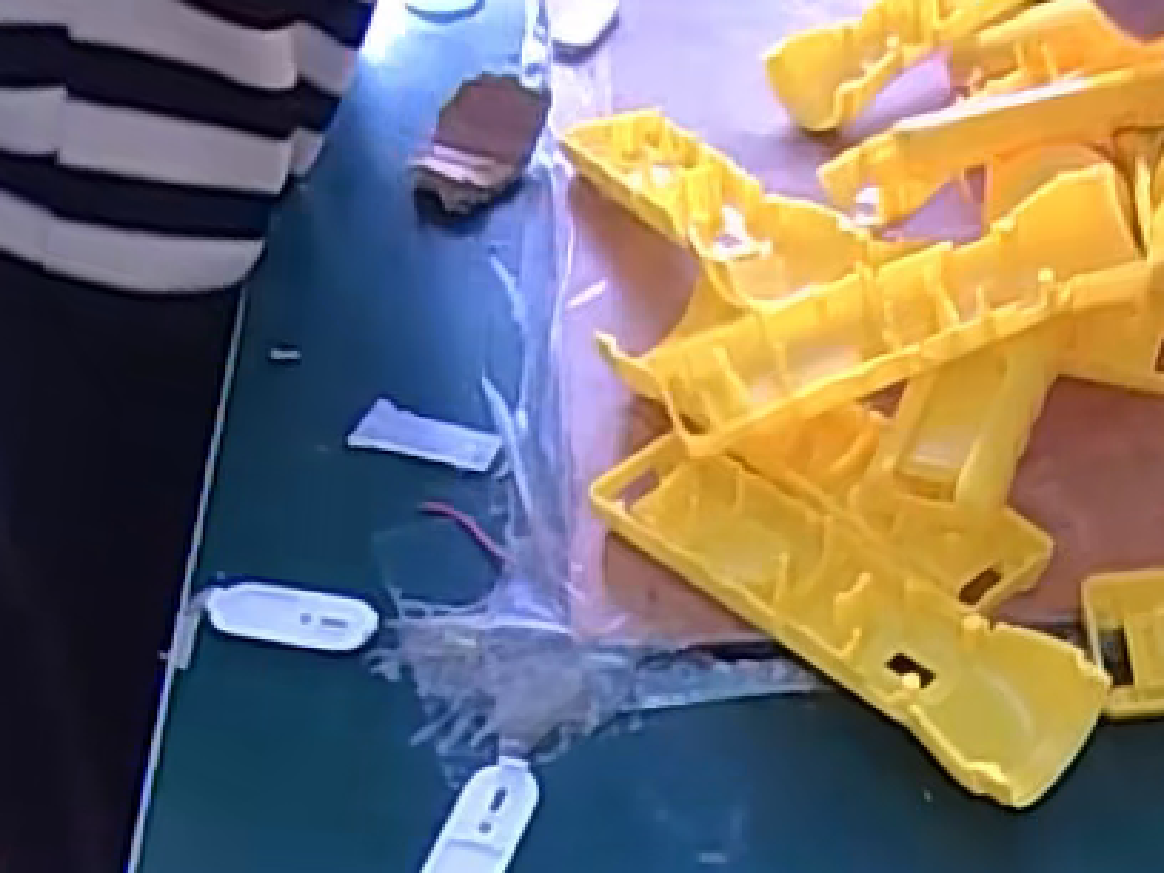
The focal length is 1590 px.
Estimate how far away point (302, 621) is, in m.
0.469
